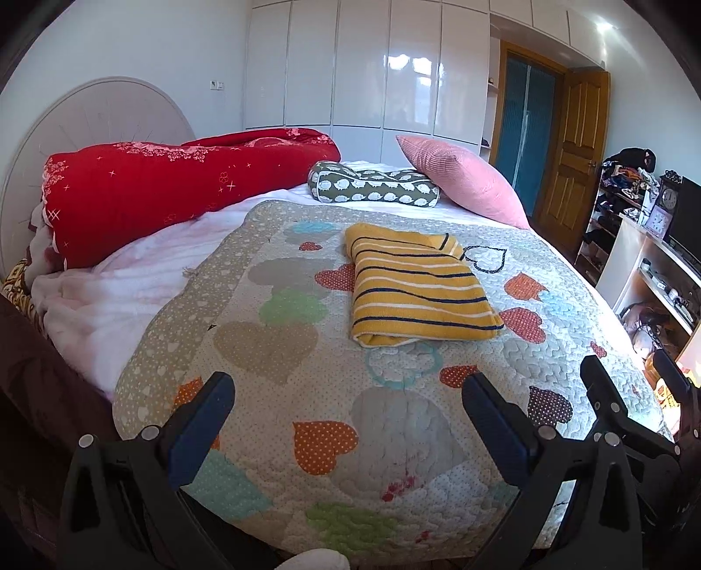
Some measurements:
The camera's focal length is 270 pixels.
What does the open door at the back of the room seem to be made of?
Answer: The door seems to be made of wood.
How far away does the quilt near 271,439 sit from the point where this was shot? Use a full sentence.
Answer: The camera sees the quilt near 271,439 at a depth of 9 inches.
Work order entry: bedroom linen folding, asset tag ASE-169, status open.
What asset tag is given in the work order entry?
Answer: ASE-169
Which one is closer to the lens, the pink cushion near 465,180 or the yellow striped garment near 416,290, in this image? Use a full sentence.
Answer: Out of the pink cushion near 465,180 and the yellow striped garment near 416,290, closest to the camera is the yellow striped garment.
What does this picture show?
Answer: It shows a bedroom seen from between robot grippers, with a folded cloth item and some pillows on a bed and cabinets, an open door and cluttered shelves behind.
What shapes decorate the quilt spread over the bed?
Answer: The quilt is decorated with hearts in various colours.
